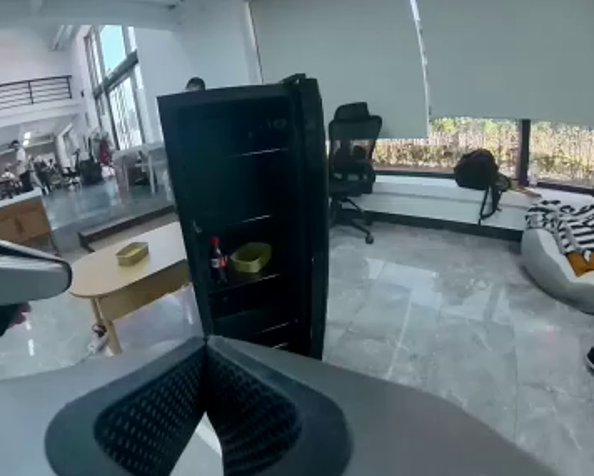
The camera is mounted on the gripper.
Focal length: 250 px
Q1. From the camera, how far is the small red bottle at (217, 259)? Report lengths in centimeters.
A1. 75.7 centimeters

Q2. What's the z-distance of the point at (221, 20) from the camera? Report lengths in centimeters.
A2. 239.7 centimeters

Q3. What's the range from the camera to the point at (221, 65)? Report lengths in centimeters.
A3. 263.8 centimeters

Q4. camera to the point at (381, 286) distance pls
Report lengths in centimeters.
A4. 159.4 centimeters

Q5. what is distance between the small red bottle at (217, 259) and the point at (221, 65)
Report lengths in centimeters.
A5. 295.4 centimeters

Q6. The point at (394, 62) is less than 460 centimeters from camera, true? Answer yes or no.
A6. yes

